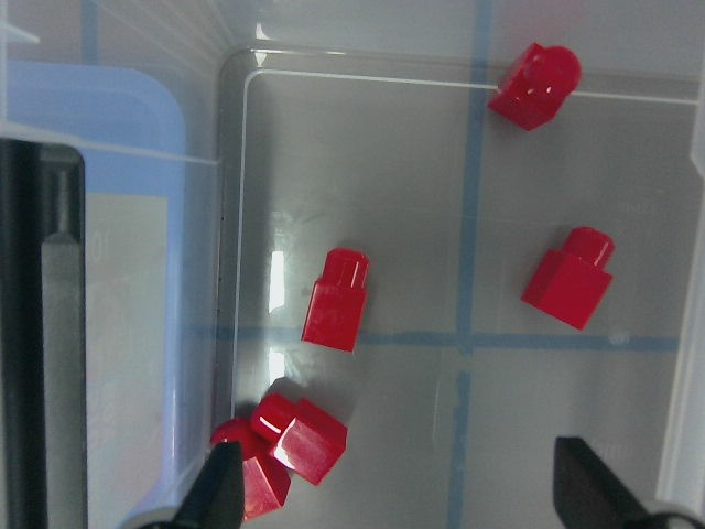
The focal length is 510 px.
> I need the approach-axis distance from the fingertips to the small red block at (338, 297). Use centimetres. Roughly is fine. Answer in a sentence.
The remaining forward travel before the fingers are even with the small red block at (338, 297) is 14 centimetres.
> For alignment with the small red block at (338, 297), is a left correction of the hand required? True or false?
True
